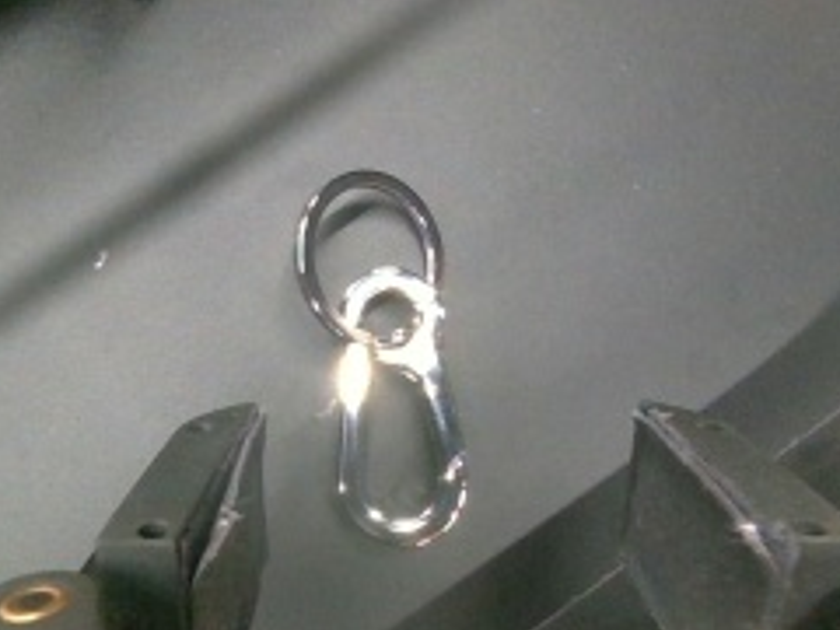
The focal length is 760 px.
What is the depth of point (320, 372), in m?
0.139
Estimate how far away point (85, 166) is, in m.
0.134
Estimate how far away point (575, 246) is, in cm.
14.3
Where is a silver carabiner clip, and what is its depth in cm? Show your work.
Location: (407, 351)
Edge pixels: (359, 172), (402, 544)
Apparent size = sqrt((402 - 359)**2 + (544 - 172)**2) = 374 px
True size ~ 6.8 cm
Distance from the camera = focal length * true size / apparent size = 760 * 6.8 / 374 = 13.8 cm
